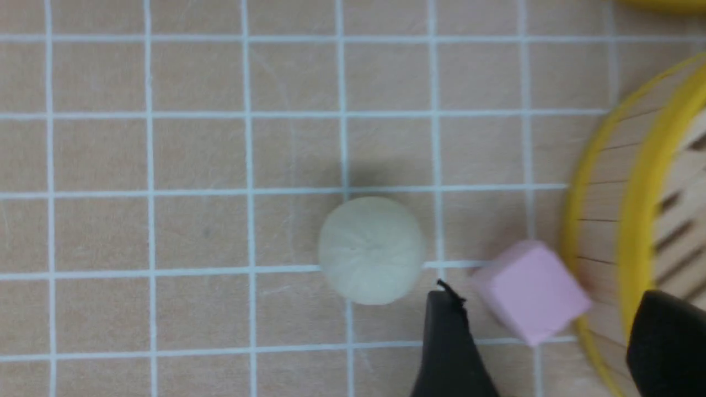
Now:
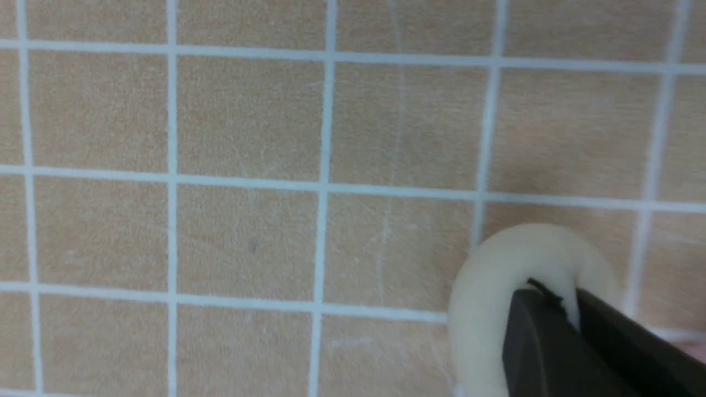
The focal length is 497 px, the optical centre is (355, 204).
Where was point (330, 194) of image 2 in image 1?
[254, 195]
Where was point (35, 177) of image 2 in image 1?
[55, 199]
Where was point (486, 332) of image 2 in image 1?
[345, 253]
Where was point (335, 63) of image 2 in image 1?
[251, 117]
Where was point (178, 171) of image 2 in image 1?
[155, 188]
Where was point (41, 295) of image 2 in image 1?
[56, 280]
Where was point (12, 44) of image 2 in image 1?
[42, 116]
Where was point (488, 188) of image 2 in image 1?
[350, 185]
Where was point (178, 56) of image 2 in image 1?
[153, 118]
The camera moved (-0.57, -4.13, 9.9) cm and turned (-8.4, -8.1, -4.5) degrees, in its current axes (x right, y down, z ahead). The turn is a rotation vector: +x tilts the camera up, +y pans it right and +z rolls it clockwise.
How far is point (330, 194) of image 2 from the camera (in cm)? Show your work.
Same point in image 1: (254, 195)
Lens distortion: small
Without the rotation = (254, 195) rotated by (8.4, 8.1, 4.5) degrees = (329, 117)
Shift in y = 117 - 194 = -77 px
Pixels from centre = 117 - 204 = -87 px
Depth = (focal length × move down - pixels from centre × move ahead) / shift = (497 × (-4.13) - (-87) × 9.9) / (-77) = (-2052.61 - (-861.3)) / (-77) = -1191.31 / (-77) = 15.5 cm
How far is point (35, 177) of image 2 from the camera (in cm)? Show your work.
Same point in image 1: (55, 199)
Lens distortion: small
Without the rotation = (55, 199) rotated by (8.4, 8.1, 4.5) degrees = (144, 109)
Shift in x = 144 - 35 = 109 px
Pixels from centre = 144 - 355 = -211 px
Depth = (focal length × move right - pixels from centre × move ahead) / shift = (497 × (-0.57) - (-211) × 9.9) / 109 = (-283.29 - (-2088.9)) / 109 = 1805.61 / 109 = 16.6 cm
